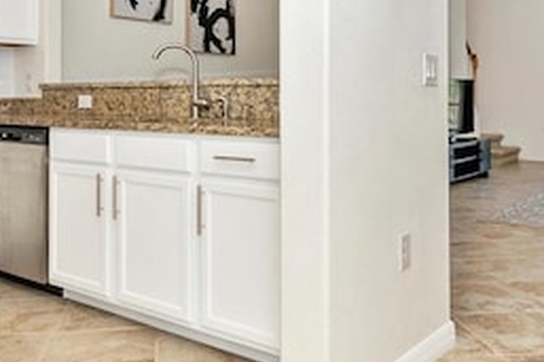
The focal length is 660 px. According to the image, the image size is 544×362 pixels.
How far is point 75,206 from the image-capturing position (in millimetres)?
2995

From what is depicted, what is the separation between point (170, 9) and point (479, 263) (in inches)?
120

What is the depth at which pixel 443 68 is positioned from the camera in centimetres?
249

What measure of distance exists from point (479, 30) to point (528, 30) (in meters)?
0.67

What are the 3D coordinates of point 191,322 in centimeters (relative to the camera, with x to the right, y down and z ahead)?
(-31, 53, 259)

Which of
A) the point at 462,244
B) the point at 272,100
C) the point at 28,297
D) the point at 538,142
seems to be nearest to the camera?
the point at 272,100

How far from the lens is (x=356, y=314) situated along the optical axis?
6.72ft

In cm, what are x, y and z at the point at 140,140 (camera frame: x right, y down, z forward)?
(-54, -17, 265)

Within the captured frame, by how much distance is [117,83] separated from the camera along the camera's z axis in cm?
333

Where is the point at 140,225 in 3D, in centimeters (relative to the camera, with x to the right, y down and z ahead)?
(-54, 17, 272)

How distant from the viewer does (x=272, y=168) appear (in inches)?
88.6

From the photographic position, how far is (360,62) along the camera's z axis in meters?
1.96

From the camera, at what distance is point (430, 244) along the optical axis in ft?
8.16

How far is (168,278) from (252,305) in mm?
425

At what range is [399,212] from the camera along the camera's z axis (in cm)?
224

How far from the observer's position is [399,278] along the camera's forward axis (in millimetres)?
2268

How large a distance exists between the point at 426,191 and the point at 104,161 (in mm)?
1346

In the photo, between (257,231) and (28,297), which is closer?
(257,231)

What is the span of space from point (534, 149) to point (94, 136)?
7.93 meters

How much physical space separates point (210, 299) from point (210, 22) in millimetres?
3620

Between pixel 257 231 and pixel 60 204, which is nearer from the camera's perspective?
pixel 257 231

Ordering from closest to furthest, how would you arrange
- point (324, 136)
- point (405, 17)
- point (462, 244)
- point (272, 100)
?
point (324, 136), point (405, 17), point (272, 100), point (462, 244)

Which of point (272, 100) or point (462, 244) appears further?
point (462, 244)
